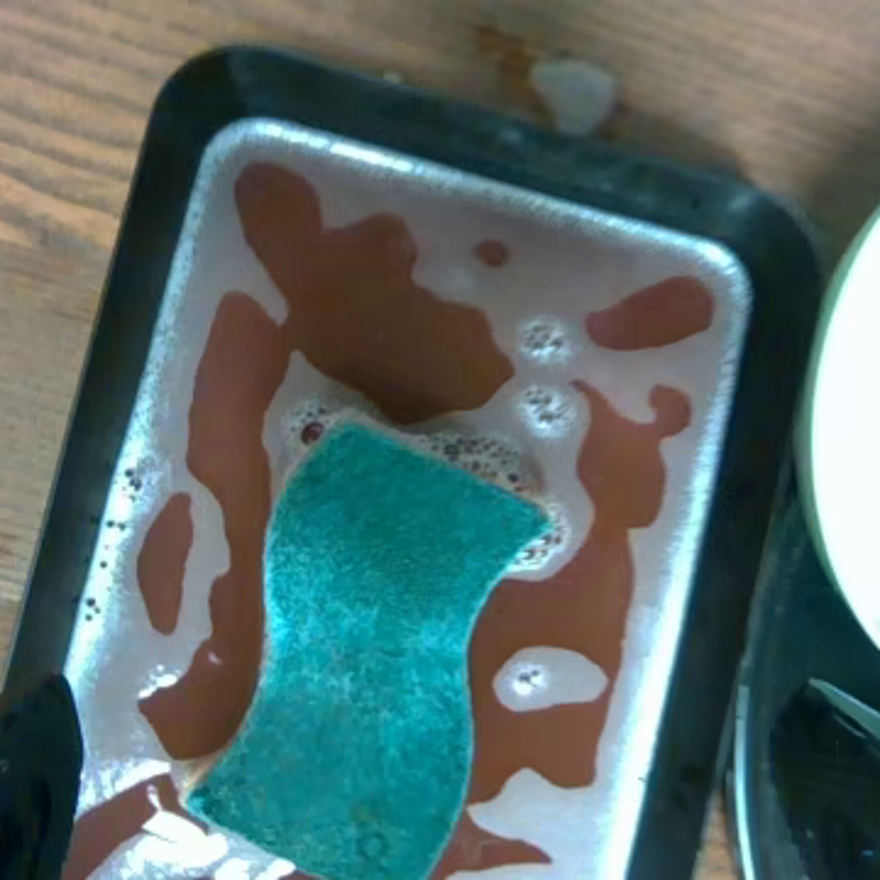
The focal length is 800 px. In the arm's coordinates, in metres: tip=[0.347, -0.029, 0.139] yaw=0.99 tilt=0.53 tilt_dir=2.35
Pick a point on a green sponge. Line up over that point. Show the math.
Green sponge: pixel (399, 536)
Spot straight below the gripper: (371, 592)
Offset right in the picture ≈ 0.008 m
Offset up in the picture ≈ 0.015 m
Picture right, in the arm's axes = (cos(yaw), sin(yaw)) = (cos(0.99), sin(0.99)) = (0.549, 0.836)
Picture up, in the arm's axes = (-sin(yaw), cos(yaw)) = (-0.836, 0.549)
Move = offset right * picture right + offset up * picture up = 0.008 * (0.549, 0.836) + 0.015 * (-0.836, 0.549) = (-0.008, 0.015) m
Target = tip + move = (0.347, -0.029) + (-0.008, 0.015) = (0.339, -0.014) m
Distance to move = sqrt((-0.008)^2 + 0.015^2) = 0.017 m
Already lined up (within 0.02 m)? 0.017 < 0.02, so yes
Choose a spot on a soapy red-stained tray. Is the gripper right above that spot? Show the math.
Soapy red-stained tray: pixel (404, 260)
Spot straight below the gripper: (371, 592)
Offset right in the picture ≈ 0.010 m
Offset up in the picture ≈ 0.098 m
Picture right, in the arm's axes = (cos(yaw), sin(yaw)) = (cos(0.99), sin(0.99)) = (0.549, 0.836)
Picture up, in the arm's axes = (-sin(yaw), cos(yaw)) = (-0.836, 0.549)
Move = offset right * picture right + offset up * picture up = 0.010 * (0.549, 0.836) + 0.098 * (-0.836, 0.549) = (-0.076, 0.062) m
Target = tip + move = (0.347, -0.029) + (-0.076, 0.062) = (0.271, 0.033) m
Distance to move = sqrt((-0.076)^2 + 0.062^2) = 0.098 m
Lined up (within 0.02 m)? 0.098 >= 0.02, so no
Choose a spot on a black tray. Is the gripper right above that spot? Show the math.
Black tray: pixel (240, 84)
Spot straight below the gripper: (371, 592)
Offset right in the picture ≈ -0.039 m
Offset up in the picture ≈ 0.144 m
Picture right, in the arm's axes = (cos(yaw), sin(yaw)) = (cos(0.99), sin(0.99)) = (0.549, 0.836)
Picture up, in the arm's axes = (-sin(yaw), cos(yaw)) = (-0.836, 0.549)
Move = offset right * picture right + offset up * picture up = -0.039 * (0.549, 0.836) + 0.144 * (-0.836, 0.549) = (-0.142, 0.046) m
Target = tip + move = (0.347, -0.029) + (-0.142, 0.046) = (0.205, 0.017) m
Distance to move = sqrt((-0.142)^2 + 0.046^2) = 0.149 m
Lined up (within 0.02 m)? 0.149 >= 0.02, so no
